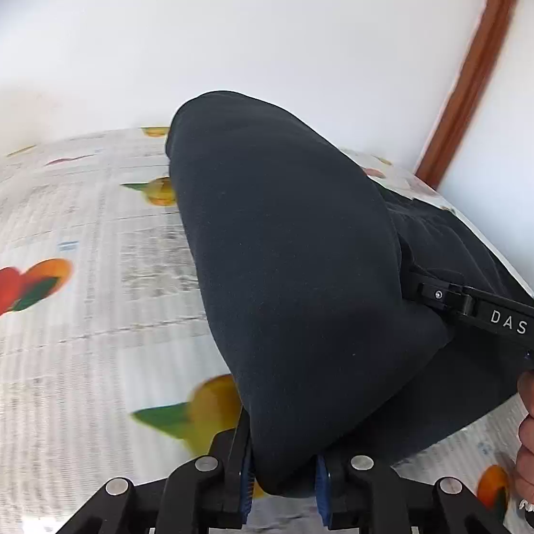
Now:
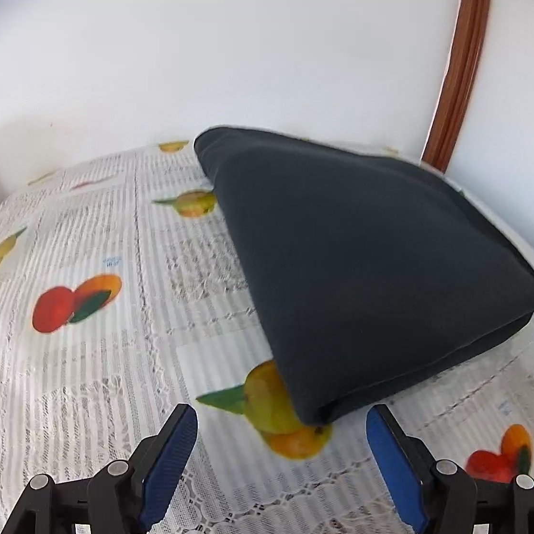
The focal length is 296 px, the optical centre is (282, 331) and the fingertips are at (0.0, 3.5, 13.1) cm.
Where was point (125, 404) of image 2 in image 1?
[55, 412]
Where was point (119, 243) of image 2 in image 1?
[79, 226]
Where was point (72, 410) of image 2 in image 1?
[1, 410]
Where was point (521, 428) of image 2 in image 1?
[500, 470]
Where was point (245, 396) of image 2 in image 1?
[187, 416]
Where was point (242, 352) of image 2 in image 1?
[190, 364]
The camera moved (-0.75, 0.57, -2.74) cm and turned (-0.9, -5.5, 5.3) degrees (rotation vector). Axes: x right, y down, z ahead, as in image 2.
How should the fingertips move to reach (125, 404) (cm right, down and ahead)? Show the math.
Same point in image 1: (55, 412)
Lens distortion: too large to triangulate
Estimated depth ≈ 14.8 cm
Right of the camera ≈ -8.9 cm
Down from the camera ≈ 4.2 cm
Offset = (right, down, depth) − fingertips = (-8.9, 4.2, 14.8) − (0.0, 3.5, 13.1) = (-8.9, 0.7, 1.7) cm
Between the fingers? no
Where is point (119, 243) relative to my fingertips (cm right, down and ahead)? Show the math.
Same point in image 1: (79, 226)
Lens distortion: too large to triangulate
Estimated depth ≈ 23.4 cm
Right of the camera ≈ -15.0 cm
Down from the camera ≈ -8.1 cm
Offset = (right, down, depth) − fingertips = (-15.0, -8.1, 23.4) − (0.0, 3.5, 13.1) = (-15.0, -11.6, 10.3) cm
Between the fingers? no
